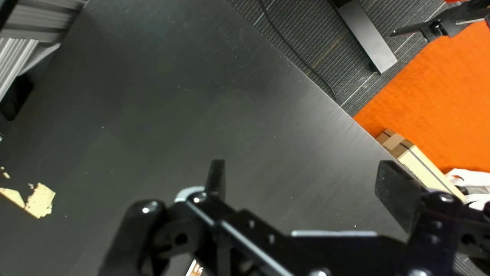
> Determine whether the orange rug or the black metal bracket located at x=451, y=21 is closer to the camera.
the black metal bracket
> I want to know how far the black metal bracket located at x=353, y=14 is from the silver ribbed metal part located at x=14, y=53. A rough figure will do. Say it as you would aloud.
thirty-six inches
